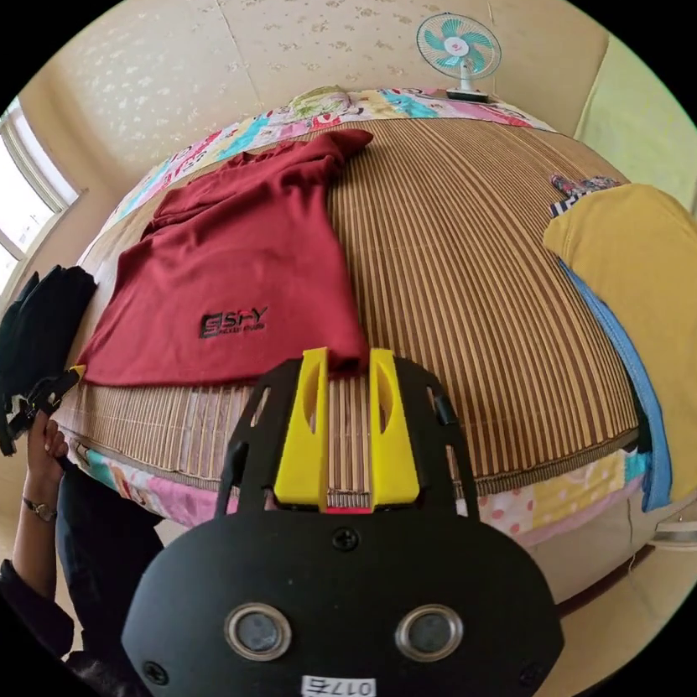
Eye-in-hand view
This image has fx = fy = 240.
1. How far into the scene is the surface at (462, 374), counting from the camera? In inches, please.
6.3 inches
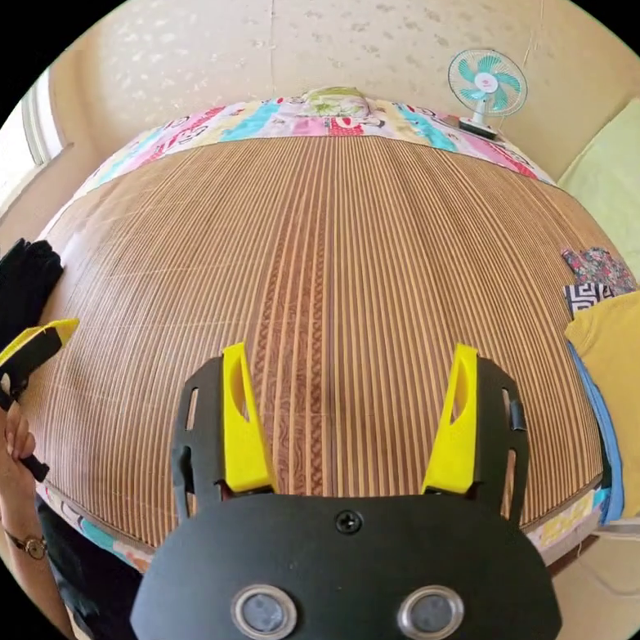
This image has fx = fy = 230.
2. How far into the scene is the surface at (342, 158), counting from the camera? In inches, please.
16.4 inches
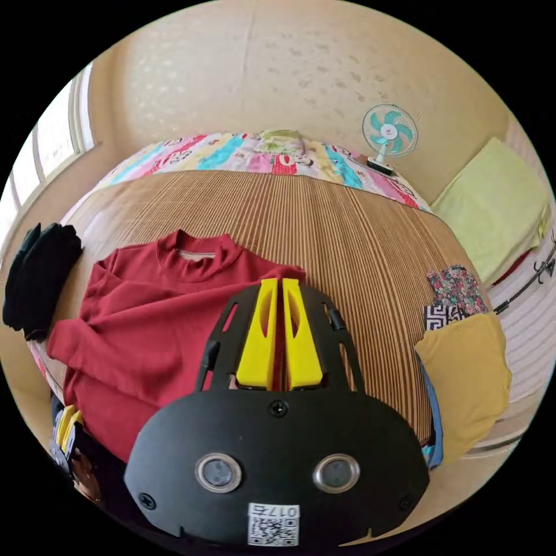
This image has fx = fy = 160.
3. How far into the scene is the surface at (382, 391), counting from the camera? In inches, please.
7.8 inches
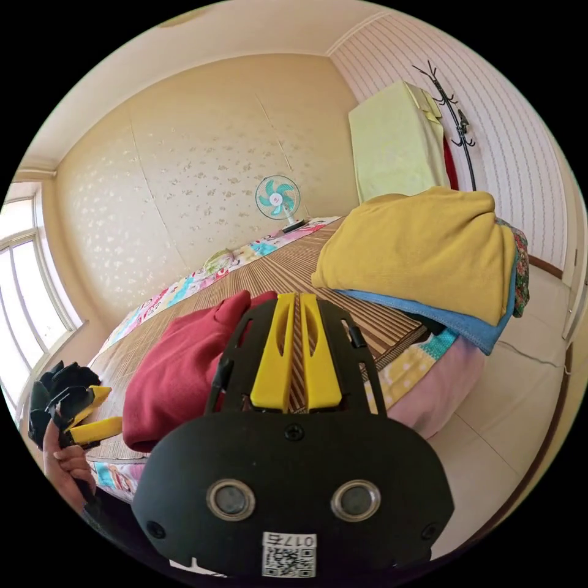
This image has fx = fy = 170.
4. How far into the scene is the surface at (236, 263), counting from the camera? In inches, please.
39.8 inches
